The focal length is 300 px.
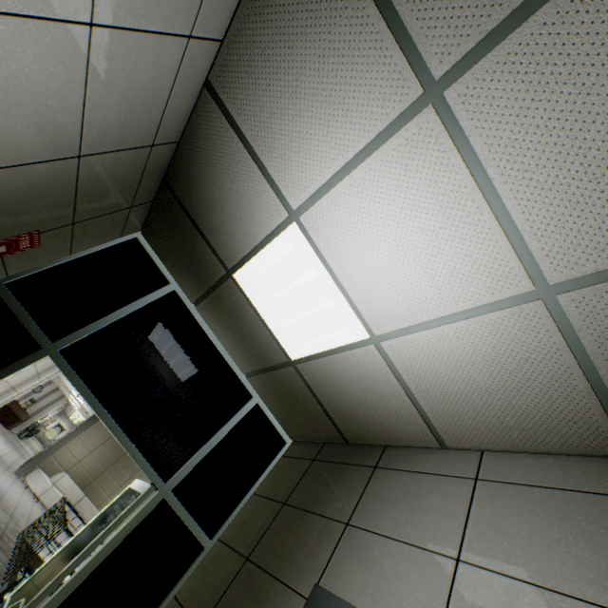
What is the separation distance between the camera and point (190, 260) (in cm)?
302

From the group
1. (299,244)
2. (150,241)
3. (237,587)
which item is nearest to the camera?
(299,244)

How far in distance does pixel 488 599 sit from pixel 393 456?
113 cm

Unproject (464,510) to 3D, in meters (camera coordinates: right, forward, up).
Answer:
(0.94, 1.79, -1.21)

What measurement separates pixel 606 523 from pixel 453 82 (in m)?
2.03

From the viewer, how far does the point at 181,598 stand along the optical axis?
2.50 metres

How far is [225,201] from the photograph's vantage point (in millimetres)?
2312

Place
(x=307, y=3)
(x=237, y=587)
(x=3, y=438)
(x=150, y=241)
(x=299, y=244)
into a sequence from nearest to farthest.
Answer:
(x=307, y=3), (x=299, y=244), (x=237, y=587), (x=150, y=241), (x=3, y=438)

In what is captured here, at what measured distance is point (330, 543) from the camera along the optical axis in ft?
6.97

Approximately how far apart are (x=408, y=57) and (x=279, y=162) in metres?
0.85

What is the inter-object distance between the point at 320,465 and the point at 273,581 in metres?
0.98

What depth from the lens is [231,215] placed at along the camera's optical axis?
7.70 ft

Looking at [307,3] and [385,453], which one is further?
[385,453]

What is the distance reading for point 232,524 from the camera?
9.73 feet

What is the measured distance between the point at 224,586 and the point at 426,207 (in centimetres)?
304

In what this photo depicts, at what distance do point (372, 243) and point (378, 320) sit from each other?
0.53 metres

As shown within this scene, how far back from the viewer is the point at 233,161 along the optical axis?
2070 millimetres

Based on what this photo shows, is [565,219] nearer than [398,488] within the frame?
Yes

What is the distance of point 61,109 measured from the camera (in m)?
1.49

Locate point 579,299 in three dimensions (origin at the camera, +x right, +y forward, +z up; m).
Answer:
(1.19, 1.32, 0.02)

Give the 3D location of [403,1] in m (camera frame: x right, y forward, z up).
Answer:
(0.39, 1.18, 1.17)

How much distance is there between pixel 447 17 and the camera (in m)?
1.13

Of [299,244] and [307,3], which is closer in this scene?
[307,3]
